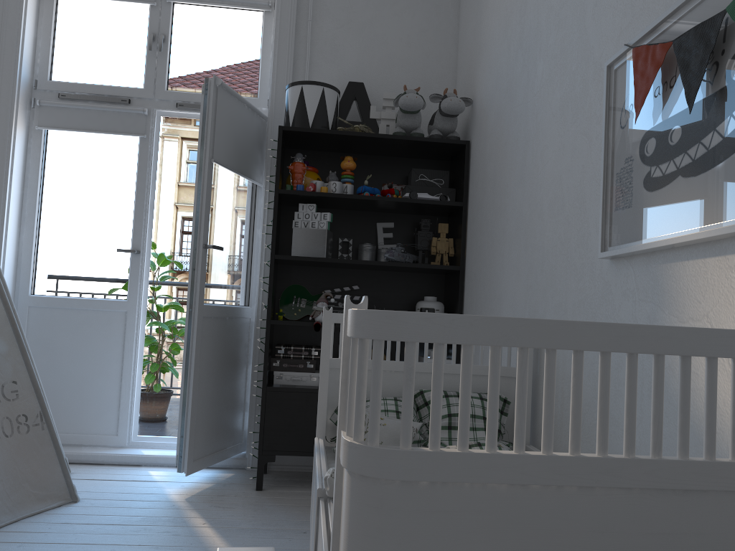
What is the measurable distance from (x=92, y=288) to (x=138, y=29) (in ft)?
4.67

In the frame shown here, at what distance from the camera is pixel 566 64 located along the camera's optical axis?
75.2 inches

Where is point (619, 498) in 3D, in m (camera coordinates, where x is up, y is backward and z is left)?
(-0.24, -0.69, -0.27)

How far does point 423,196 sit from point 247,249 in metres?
0.97

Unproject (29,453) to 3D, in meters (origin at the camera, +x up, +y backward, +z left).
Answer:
(-0.67, -2.48, 1.32)

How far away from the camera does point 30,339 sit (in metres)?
3.32

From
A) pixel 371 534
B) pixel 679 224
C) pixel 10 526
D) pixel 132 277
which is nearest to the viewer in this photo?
pixel 371 534

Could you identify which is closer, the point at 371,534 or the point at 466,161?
the point at 371,534

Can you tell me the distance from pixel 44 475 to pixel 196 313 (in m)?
0.87

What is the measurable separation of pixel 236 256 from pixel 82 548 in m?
1.53

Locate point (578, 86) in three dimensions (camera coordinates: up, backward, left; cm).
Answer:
(55, -181, -60)

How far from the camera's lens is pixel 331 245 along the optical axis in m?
3.10

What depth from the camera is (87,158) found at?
3.40 m

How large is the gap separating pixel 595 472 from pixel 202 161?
2534 mm

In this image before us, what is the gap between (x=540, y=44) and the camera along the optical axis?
84.7 inches

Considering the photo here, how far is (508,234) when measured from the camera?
7.81 feet

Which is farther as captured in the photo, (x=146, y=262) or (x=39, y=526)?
(x=146, y=262)

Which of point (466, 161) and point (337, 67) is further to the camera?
point (337, 67)

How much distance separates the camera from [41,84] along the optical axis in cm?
338

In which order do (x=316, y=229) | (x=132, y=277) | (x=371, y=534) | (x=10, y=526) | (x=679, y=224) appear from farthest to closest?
1. (x=132, y=277)
2. (x=316, y=229)
3. (x=10, y=526)
4. (x=679, y=224)
5. (x=371, y=534)

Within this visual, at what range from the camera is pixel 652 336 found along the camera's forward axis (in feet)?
2.28

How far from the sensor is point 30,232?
3.34 meters

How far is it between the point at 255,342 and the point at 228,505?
88 cm
